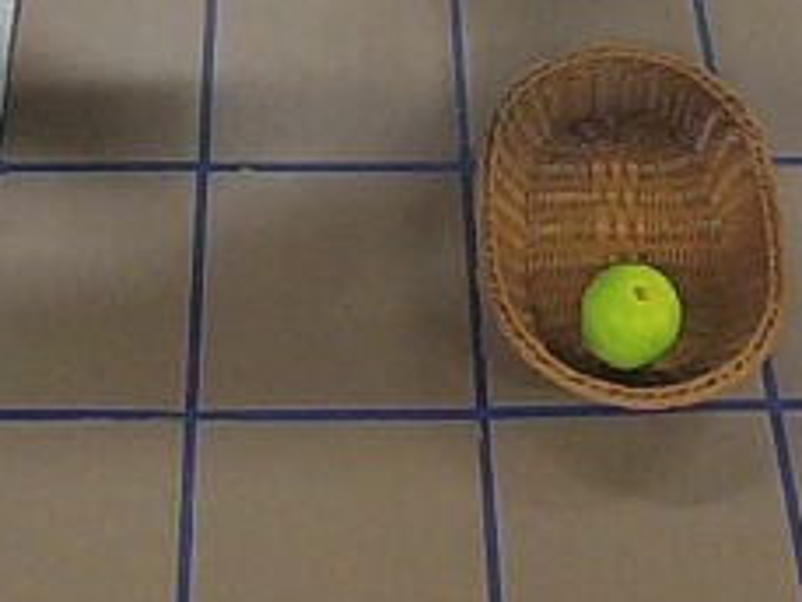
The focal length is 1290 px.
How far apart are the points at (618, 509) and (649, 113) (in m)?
0.370
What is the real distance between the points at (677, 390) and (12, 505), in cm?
53.3
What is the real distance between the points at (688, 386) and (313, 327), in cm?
31.0
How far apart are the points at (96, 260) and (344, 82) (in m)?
0.291
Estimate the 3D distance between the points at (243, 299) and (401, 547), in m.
0.253
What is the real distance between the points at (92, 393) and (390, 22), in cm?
46.5
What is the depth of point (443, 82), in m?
1.225
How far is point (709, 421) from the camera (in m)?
1.055
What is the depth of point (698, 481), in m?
1.030
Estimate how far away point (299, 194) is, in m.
1.167
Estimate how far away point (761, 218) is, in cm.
107.3
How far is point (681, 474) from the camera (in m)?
1.032
